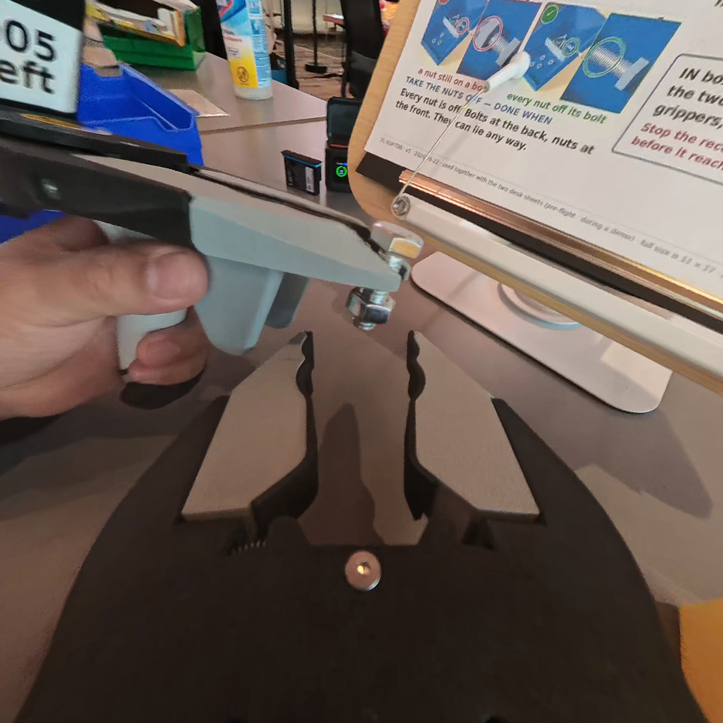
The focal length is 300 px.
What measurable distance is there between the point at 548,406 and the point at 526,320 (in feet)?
0.287

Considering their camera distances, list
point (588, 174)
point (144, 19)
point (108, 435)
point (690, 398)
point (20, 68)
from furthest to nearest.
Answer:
point (144, 19) > point (690, 398) > point (108, 435) > point (588, 174) > point (20, 68)

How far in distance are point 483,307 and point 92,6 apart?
1.007 m

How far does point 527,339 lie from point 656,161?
0.445ft

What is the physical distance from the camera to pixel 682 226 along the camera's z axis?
141mm

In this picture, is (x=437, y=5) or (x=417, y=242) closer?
(x=417, y=242)

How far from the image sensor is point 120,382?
16.3cm

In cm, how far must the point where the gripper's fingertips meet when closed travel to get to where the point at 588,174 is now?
14.4

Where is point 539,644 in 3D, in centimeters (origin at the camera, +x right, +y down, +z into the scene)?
(2.5, 3.9, 4.2)

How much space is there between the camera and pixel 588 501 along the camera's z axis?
65 mm

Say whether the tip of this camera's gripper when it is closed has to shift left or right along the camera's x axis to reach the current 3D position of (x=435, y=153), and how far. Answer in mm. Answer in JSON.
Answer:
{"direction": "right", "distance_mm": 48}

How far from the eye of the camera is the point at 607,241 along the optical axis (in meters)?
0.155

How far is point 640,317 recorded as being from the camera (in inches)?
5.52

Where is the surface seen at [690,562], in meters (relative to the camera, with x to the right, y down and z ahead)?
(0.175, 0.107, 0.161)

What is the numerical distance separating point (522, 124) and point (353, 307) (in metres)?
0.156

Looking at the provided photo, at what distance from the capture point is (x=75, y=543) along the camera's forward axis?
144mm

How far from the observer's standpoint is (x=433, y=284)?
0.293 m

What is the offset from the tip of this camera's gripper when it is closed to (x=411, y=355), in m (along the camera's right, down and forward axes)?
(0.021, 0.012, -0.029)

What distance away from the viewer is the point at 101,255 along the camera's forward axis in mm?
100

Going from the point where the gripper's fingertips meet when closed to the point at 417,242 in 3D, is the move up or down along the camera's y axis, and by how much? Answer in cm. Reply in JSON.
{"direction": "up", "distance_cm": 2.5}

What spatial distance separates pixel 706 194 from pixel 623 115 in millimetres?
53

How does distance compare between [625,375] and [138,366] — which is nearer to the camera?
[138,366]

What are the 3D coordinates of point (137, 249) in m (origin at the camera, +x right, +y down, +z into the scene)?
(-0.075, -0.038, 0.102)

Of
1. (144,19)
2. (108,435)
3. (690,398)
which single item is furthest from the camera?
(144,19)

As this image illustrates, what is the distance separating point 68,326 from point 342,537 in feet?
0.497

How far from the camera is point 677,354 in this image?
0.446 ft

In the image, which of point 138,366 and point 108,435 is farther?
point 108,435
